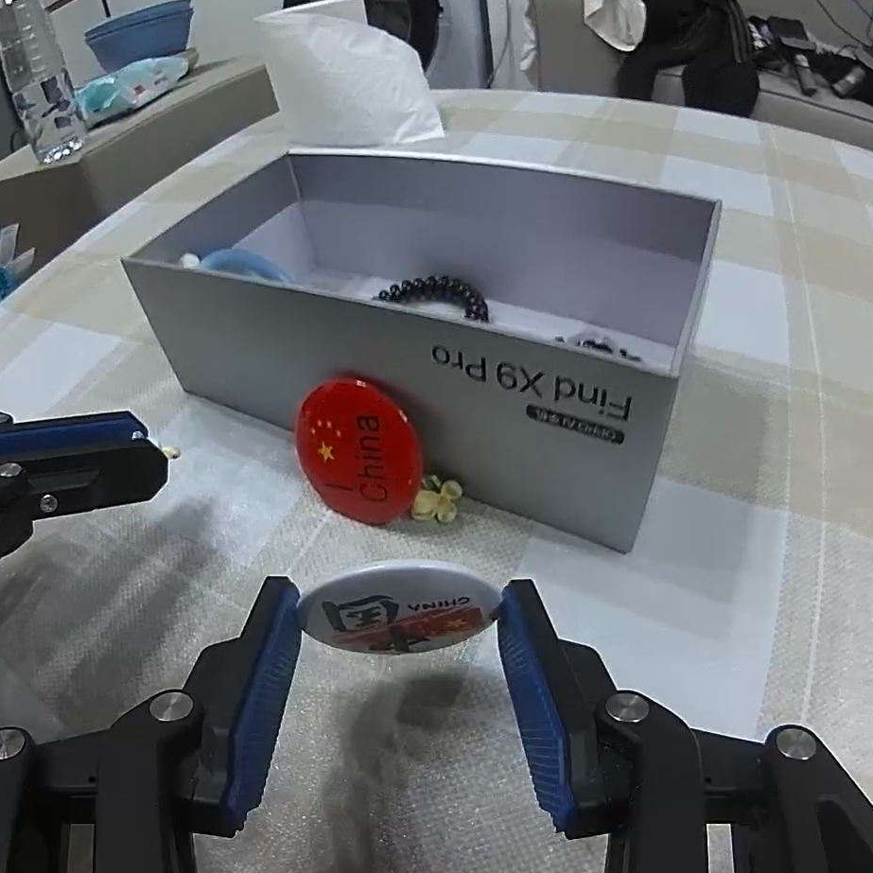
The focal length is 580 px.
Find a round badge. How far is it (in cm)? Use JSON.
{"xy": [356, 441], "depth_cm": 15.8}
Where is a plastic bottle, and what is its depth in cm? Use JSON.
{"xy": [35, 74], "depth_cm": 38.6}
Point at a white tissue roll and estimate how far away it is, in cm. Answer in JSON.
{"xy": [350, 87], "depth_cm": 38.6}
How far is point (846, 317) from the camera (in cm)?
20.4
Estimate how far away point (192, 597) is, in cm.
15.9
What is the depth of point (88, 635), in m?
0.153
